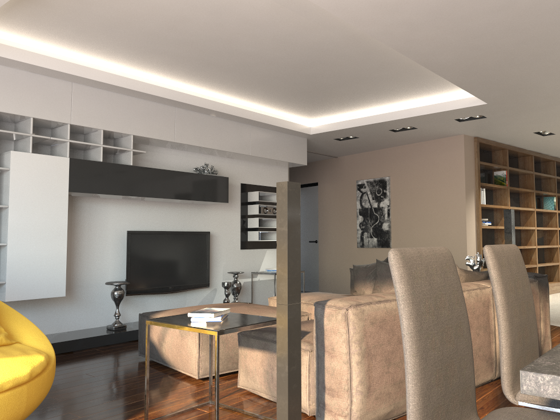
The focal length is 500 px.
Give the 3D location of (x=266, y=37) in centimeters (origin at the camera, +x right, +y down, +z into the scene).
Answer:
(-11, -145, 424)

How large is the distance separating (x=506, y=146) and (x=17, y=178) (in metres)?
6.64

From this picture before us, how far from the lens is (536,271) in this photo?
8.17 metres

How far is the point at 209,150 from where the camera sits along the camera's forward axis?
6296mm

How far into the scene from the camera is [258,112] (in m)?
6.59

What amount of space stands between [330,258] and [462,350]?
771cm

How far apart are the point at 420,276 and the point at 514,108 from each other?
497cm

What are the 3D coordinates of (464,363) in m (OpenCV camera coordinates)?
(0.55, 0.46, 1.46)

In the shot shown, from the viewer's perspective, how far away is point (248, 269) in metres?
6.99

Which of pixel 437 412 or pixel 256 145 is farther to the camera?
pixel 256 145

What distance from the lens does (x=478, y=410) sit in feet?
9.23

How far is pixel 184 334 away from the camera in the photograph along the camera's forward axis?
375 cm

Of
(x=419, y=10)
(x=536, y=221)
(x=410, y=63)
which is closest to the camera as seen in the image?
(x=419, y=10)

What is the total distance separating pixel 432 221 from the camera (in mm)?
7388

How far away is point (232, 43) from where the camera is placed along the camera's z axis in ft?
14.3

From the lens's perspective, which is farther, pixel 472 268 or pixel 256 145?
pixel 256 145

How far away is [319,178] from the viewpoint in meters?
9.47

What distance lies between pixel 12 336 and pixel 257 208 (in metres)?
4.03

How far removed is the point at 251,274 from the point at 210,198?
4.60 feet

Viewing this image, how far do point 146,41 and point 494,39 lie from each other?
2.85 m

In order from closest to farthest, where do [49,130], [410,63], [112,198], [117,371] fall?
1. [117,371]
2. [410,63]
3. [49,130]
4. [112,198]

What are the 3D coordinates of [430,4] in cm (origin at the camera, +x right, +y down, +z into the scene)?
(97, -133, 314)

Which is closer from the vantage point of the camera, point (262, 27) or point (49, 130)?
point (262, 27)
